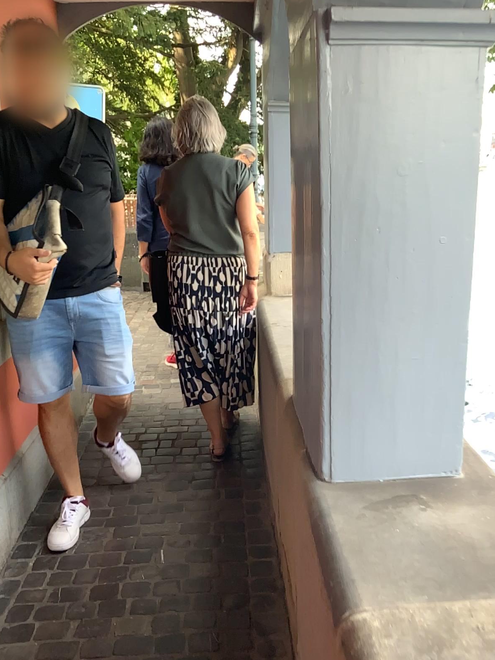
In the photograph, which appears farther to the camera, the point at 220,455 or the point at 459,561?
the point at 220,455

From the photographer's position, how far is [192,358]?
3148mm

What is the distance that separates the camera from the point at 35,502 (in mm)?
2781

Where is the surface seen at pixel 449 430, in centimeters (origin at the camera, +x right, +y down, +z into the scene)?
(44, 22, 145)

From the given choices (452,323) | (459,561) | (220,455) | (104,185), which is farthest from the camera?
(220,455)

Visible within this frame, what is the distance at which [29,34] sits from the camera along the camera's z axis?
2.33m

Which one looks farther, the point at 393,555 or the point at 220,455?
the point at 220,455

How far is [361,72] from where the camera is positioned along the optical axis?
1257mm

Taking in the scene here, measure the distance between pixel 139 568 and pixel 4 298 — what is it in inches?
44.6

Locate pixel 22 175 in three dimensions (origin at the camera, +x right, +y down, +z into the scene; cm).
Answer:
(-75, -52, 227)

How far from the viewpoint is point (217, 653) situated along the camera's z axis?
194 cm

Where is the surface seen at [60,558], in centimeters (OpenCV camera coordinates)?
(-67, 83, 241)

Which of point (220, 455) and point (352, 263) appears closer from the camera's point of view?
point (352, 263)

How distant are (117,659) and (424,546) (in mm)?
1150

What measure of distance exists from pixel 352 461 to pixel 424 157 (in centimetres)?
65

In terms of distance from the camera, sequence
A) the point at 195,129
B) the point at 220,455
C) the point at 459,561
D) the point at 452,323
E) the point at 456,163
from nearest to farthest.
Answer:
the point at 459,561 → the point at 456,163 → the point at 452,323 → the point at 195,129 → the point at 220,455

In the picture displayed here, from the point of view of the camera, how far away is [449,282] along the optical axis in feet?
4.47

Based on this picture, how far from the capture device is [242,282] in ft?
10.1

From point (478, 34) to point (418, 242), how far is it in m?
0.39

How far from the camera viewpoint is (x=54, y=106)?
238cm

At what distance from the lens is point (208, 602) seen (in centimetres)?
216

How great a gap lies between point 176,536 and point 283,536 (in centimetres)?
109

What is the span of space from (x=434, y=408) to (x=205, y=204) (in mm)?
1810
